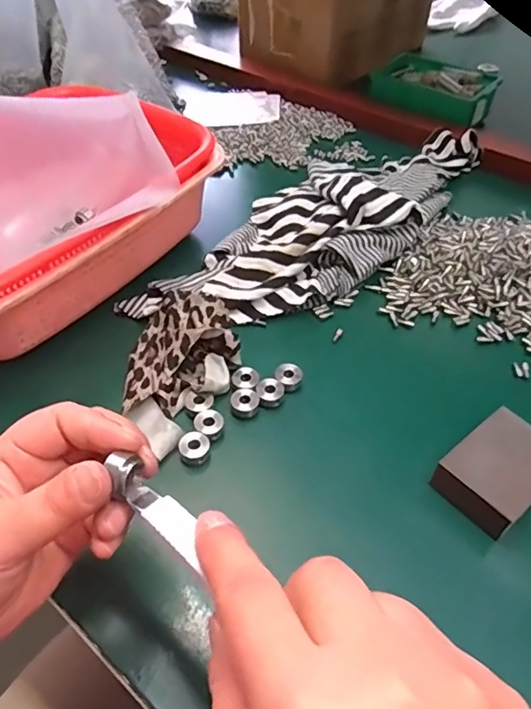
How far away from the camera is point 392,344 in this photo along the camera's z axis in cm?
42.2

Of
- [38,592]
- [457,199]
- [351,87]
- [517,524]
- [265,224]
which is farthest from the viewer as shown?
[351,87]

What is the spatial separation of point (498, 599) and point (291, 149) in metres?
0.514

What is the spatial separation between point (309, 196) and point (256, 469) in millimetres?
282

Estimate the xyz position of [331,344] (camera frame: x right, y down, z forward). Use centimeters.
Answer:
(5.3, -0.8, 42.0)

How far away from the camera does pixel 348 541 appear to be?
32.6 cm

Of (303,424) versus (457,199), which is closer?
(303,424)

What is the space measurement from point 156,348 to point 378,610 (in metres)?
0.279

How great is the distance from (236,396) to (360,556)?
131 millimetres

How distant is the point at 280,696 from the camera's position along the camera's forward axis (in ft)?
0.421

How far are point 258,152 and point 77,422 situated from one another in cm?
48.1

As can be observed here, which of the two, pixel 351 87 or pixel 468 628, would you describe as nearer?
pixel 468 628

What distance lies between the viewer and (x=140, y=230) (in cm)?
41.8

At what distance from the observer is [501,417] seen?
1.116 ft

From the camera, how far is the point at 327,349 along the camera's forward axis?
41.7 centimetres

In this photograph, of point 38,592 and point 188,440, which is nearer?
point 38,592

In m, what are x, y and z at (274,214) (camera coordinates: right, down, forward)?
(0.009, -0.136, 0.513)

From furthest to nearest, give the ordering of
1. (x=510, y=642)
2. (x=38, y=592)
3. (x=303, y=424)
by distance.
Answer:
(x=303, y=424), (x=510, y=642), (x=38, y=592)

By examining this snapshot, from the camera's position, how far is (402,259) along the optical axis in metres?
0.480

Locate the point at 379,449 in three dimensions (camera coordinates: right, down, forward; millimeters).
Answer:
(77, 65, 359)

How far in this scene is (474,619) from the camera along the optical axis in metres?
0.294

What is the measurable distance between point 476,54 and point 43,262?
2.990 feet

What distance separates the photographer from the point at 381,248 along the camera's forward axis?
468 mm
